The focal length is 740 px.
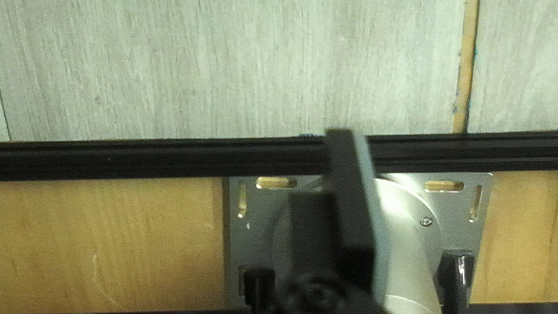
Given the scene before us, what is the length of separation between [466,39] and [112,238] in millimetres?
291

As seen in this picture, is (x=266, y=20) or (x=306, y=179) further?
(x=306, y=179)

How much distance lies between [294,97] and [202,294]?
183 mm

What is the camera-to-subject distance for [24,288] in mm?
574

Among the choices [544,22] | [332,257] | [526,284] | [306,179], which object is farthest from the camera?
[526,284]

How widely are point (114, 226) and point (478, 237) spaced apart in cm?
26.9

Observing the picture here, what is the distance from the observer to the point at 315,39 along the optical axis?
47.3cm

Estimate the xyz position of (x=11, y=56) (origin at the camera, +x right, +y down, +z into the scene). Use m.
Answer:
(-0.174, -0.066, 0.480)

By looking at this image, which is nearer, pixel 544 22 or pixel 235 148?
pixel 544 22

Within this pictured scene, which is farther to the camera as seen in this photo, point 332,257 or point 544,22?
point 544,22

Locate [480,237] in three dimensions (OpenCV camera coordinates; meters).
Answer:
(0.149, 0.060, 0.545)

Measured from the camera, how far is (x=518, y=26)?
1.533ft

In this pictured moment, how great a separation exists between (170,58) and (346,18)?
11.6 cm

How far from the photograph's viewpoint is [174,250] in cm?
55.5

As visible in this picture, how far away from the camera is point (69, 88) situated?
0.490 metres

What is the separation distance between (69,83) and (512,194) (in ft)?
1.044

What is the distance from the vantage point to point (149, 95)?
49.2 centimetres

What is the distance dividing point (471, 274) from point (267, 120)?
0.663ft

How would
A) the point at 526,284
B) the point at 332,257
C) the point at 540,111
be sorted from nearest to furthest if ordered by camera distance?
the point at 332,257 → the point at 540,111 → the point at 526,284

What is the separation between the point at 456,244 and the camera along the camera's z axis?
550 mm

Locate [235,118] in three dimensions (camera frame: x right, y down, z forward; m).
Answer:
(-0.029, -0.026, 0.500)

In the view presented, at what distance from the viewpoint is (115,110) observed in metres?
0.498

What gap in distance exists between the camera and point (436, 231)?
1.705 ft
